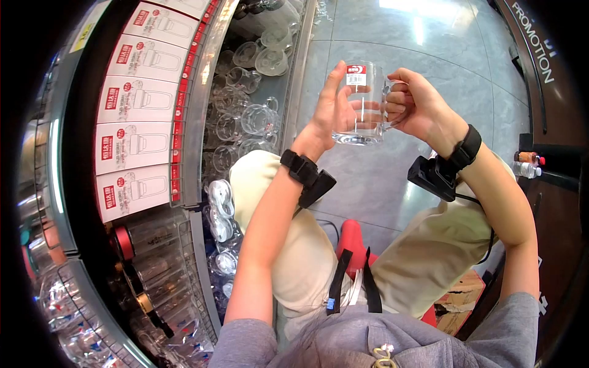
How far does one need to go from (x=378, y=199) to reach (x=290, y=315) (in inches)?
22.74

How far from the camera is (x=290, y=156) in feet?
0.82

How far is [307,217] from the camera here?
0.38m

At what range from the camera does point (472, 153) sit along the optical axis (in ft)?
0.48

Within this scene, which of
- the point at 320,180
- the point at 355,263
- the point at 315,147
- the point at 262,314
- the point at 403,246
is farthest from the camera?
the point at 355,263

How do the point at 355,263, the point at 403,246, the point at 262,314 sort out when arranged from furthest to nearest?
the point at 355,263
the point at 403,246
the point at 262,314

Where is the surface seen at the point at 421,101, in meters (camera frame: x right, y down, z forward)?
(0.129, -0.108, 0.163)

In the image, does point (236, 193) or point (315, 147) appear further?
point (236, 193)

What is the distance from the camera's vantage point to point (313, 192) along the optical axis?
310 mm

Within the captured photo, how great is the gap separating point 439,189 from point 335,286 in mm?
334

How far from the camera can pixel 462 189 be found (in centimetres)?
24.8

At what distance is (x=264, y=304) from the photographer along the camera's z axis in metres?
0.24

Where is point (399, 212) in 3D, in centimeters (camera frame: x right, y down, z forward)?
(39.9, 6.3, 74.4)

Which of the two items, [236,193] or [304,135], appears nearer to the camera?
[304,135]

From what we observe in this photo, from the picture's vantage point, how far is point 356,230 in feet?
2.47

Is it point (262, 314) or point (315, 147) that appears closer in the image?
point (262, 314)

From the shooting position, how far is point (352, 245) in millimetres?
653

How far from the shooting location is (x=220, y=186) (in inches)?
18.52

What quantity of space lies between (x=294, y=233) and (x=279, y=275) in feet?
0.32

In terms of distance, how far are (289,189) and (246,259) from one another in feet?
0.43

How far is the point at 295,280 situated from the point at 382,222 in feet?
1.78

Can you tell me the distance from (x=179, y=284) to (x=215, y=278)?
0.22 metres

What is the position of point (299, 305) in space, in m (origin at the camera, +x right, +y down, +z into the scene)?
(-0.019, 0.248, 0.384)
